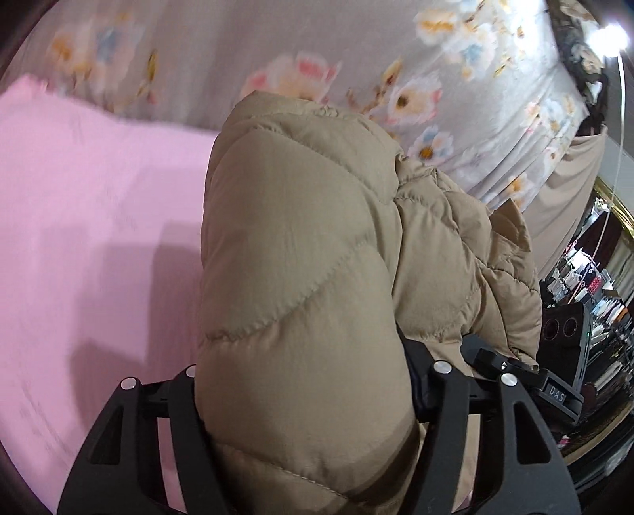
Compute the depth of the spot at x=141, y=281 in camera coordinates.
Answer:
approx. 8.3 in
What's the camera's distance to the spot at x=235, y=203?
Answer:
approx. 3.5 in
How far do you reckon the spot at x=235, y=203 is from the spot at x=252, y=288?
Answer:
approx. 1.4 in
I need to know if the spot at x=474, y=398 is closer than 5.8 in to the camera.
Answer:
yes
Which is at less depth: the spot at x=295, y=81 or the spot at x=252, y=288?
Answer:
the spot at x=252, y=288
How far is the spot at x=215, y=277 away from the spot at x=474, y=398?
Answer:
approx. 4.0 in
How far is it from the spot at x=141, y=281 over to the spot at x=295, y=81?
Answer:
approx. 18.5 in
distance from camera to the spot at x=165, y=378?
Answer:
approx. 6.4 in
